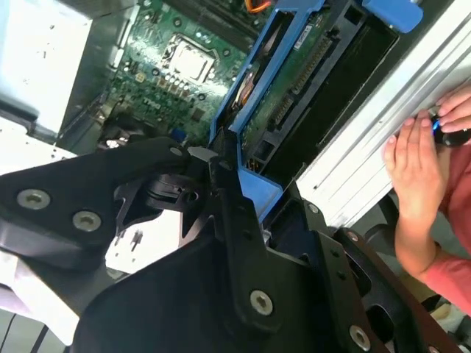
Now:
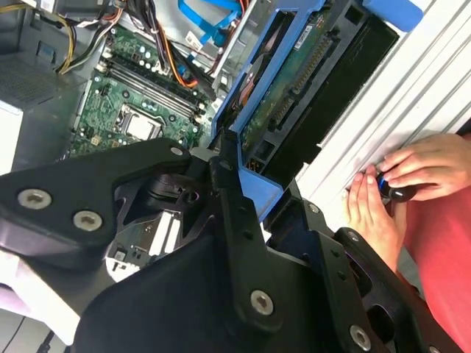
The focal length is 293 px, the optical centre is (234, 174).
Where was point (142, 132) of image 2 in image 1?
[192, 68]
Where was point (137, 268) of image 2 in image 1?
hidden
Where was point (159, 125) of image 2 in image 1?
[211, 60]
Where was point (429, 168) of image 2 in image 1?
out of view
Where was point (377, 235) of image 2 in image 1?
[425, 182]
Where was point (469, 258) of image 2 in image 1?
out of view
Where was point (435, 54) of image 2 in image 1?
out of view
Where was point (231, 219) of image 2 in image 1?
on the gripper
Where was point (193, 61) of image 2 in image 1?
out of view
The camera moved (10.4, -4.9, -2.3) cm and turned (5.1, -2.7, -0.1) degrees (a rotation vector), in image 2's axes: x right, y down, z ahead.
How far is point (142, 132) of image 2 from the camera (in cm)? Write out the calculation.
In image 1: (192, 68)
Lens distortion: small
Corrected for the turn = (192, 68) rotated by (-5.1, 2.7, 0.1) degrees = (207, 97)
Disparity in x = 207 - 142 = 65 px
Pixels from centre = 207 - 234 = -27 px
Depth = (focal length * move right - pixels from centre * move ahead) / disparity = (293 * 10.4 - (-27) * (-2.3)) / 65 = (3047.2 - 62.1) / 65 = 2985.1 / 65 = 45.9 cm
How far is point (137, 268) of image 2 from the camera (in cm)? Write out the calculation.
In image 1: hidden, so can't triangulate
Depth: about 38.9 cm
